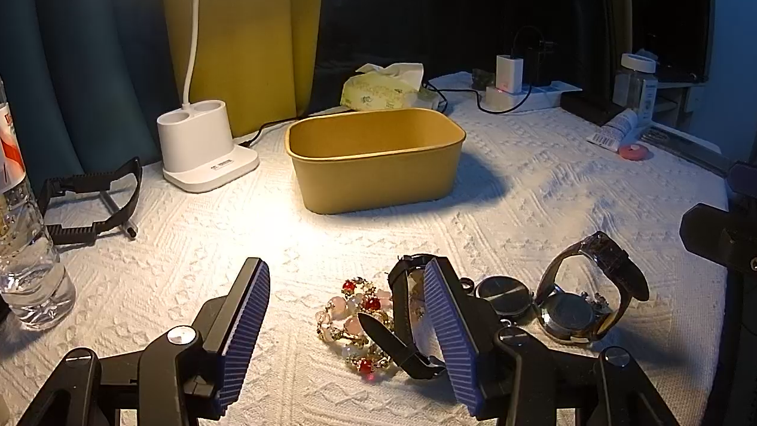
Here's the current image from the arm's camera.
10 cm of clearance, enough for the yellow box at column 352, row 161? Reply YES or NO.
NO
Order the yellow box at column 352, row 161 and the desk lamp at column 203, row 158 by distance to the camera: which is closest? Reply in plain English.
The yellow box at column 352, row 161 and the desk lamp at column 203, row 158 differ in depth, and the closer of them is the yellow box.
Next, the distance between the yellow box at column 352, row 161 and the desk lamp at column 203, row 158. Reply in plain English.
As the crow flies, the yellow box at column 352, row 161 to the desk lamp at column 203, row 158 is 0.203 m.
